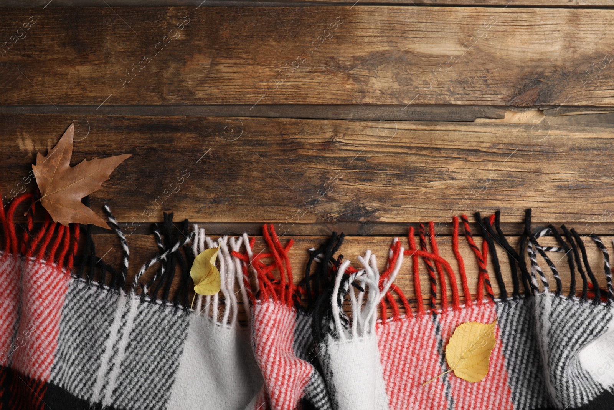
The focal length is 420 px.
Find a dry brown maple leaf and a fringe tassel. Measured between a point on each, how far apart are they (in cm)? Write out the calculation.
Dry brown maple leaf: at (71, 182), depth ≈ 47.1 cm
Fringe tassel: at (167, 264), depth ≈ 46.9 cm
Gap in the image plane ≈ 14.3 cm
Depth gap = 47.1 - 46.9 = 0.2 cm
Distance = √(gap in the image plane² + depth gap²) = √(14.3² + 0.2²) = 14.3 cm
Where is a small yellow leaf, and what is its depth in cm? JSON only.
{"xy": [471, 350], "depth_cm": 45.9}
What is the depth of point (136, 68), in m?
0.48
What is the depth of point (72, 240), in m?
0.48
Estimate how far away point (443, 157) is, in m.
0.48
